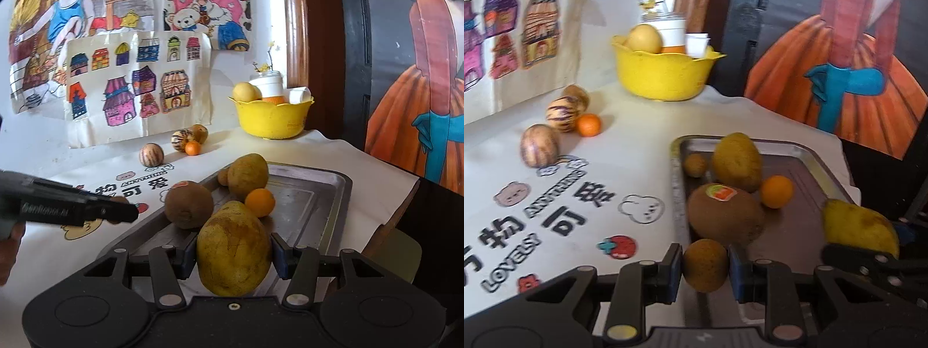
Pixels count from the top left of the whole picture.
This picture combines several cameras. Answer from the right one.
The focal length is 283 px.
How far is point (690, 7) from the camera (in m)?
0.53
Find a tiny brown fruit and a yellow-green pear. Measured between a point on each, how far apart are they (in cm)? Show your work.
Tiny brown fruit: at (695, 165), depth ≈ 30.5 cm
Yellow-green pear: at (736, 161), depth ≈ 28.1 cm
Difference across the image ≈ 4.2 cm
Depth difference = 30.5 - 28.1 = 2.4 cm
Straight-line distance = √(difference across the image² + depth difference²) = √(4.2² + 2.4²) = 4.8 cm
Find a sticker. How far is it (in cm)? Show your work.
Pixel: (720, 192)
Edges: (707, 188), (733, 196)
Size in pixels = √((733 - 707)² + (196 - 188)²) = 27 px
Real size ≈ 2.2 cm
Depth = focal length · real size / size in pixels = 283 · 2.2 / 27 = 23.1 cm
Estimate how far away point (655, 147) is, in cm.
35.7
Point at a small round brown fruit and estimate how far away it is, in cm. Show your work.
Pixel: (705, 263)
Edges: (705, 238), (705, 293)
Size in pixels = 293 - 238 = 55 px
Real size ≈ 2.7 cm
Depth = focal length · real size / size in pixels = 283 · 2.7 / 55 = 13.9 cm
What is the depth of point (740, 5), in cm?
68.9
